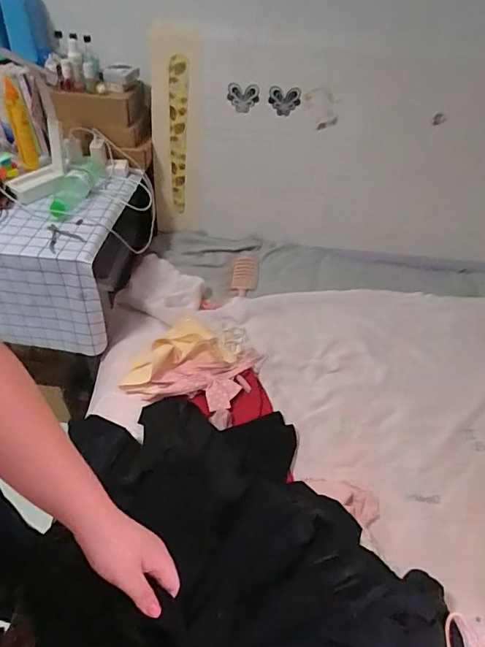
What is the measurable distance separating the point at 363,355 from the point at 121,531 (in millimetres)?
797

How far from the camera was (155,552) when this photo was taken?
1.388 feet

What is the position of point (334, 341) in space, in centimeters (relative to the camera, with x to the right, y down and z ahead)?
(22.8, 4.4, 111.4)

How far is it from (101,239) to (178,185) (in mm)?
385

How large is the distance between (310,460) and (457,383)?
16.31 inches

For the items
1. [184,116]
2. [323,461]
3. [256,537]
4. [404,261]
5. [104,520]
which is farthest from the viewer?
[404,261]

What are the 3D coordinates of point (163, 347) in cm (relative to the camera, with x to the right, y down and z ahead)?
(-17.7, 5.5, 101.7)

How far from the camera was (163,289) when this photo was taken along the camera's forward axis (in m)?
1.207

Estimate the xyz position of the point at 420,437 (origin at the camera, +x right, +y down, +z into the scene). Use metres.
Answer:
(0.368, 0.237, 0.937)

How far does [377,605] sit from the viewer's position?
617 mm

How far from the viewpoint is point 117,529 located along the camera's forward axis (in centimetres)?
40.6

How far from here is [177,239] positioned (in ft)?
4.412

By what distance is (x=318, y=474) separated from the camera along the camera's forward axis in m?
0.878

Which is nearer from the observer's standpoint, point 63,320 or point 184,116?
point 63,320

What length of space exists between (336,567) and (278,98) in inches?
40.35

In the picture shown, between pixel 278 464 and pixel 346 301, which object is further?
pixel 346 301

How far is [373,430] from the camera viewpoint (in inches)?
37.37

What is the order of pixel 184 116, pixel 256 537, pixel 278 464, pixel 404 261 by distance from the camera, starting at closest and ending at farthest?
pixel 256 537 → pixel 278 464 → pixel 184 116 → pixel 404 261

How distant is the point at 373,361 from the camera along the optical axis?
1080mm

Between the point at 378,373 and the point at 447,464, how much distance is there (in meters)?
0.246

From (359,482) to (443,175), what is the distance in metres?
0.975

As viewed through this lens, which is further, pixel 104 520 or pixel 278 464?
pixel 278 464

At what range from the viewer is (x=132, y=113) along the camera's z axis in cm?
116.3
